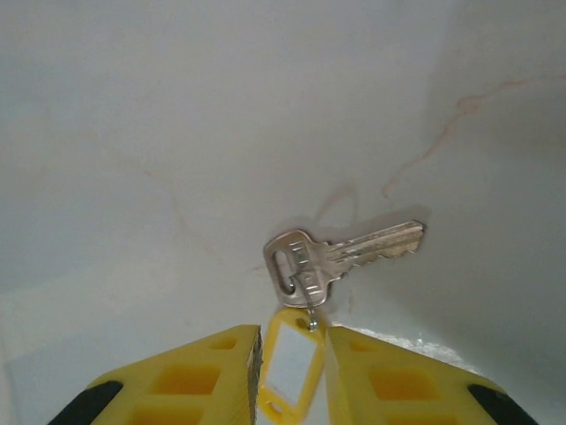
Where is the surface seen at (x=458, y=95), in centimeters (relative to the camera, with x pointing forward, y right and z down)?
(8.8, 4.2, -2.8)

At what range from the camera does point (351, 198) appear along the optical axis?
10.8 centimetres

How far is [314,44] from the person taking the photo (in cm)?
10.6

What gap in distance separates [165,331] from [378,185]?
0.119 meters

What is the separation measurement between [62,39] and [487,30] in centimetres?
18.2

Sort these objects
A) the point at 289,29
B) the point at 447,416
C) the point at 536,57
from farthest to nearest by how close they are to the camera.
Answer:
the point at 289,29 → the point at 536,57 → the point at 447,416

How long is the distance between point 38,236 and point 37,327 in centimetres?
6.6

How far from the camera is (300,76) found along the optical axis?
11.1cm

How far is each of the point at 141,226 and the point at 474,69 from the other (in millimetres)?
139

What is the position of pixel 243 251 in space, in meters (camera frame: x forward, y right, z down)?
(0.133, -0.014, 0.014)

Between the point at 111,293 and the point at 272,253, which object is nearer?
the point at 272,253

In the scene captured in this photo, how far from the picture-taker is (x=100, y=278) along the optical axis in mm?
191

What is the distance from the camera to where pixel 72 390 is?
232 millimetres

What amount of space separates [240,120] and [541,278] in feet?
0.316

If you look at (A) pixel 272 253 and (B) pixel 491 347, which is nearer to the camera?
(B) pixel 491 347

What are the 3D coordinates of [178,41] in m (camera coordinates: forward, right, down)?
(0.135, -0.038, -0.062)

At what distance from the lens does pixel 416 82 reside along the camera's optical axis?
93 millimetres

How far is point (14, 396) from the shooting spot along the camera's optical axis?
0.957 ft

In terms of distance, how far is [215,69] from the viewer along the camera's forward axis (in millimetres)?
128

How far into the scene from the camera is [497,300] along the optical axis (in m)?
0.090

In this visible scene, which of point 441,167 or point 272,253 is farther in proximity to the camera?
point 272,253

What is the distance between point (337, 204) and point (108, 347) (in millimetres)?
157

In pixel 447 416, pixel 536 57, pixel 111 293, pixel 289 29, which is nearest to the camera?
pixel 447 416
